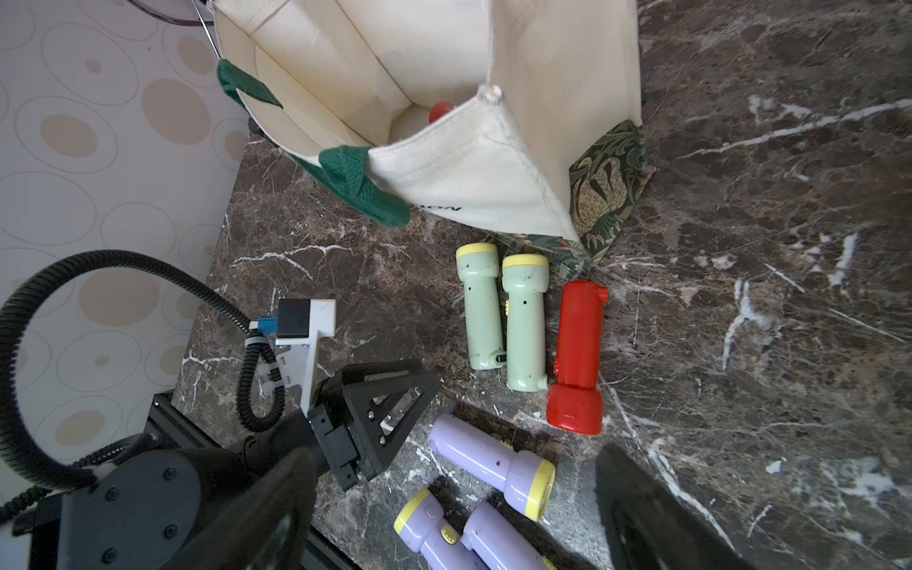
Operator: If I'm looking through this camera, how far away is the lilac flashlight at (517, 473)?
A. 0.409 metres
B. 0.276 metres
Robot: B. 0.276 metres
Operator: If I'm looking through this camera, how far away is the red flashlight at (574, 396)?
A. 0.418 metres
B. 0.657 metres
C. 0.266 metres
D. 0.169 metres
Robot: C. 0.266 metres
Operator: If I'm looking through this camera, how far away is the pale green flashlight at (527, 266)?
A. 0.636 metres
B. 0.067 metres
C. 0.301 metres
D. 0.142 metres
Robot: C. 0.301 metres
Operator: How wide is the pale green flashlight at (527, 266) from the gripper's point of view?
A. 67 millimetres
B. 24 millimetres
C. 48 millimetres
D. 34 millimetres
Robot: D. 34 millimetres
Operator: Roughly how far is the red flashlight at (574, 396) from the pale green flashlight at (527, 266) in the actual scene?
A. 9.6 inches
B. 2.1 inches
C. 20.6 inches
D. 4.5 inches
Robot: D. 4.5 inches
